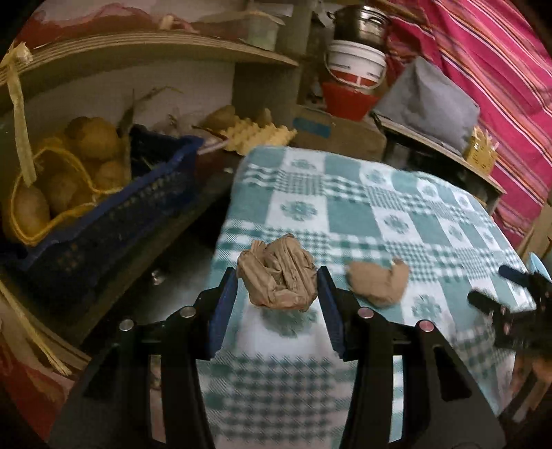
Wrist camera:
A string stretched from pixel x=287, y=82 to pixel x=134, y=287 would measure 758mm.
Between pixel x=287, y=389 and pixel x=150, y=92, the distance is 576mm.
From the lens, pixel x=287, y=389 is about 119mm away.
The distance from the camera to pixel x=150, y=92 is 369mm.
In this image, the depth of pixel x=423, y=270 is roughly 227mm.
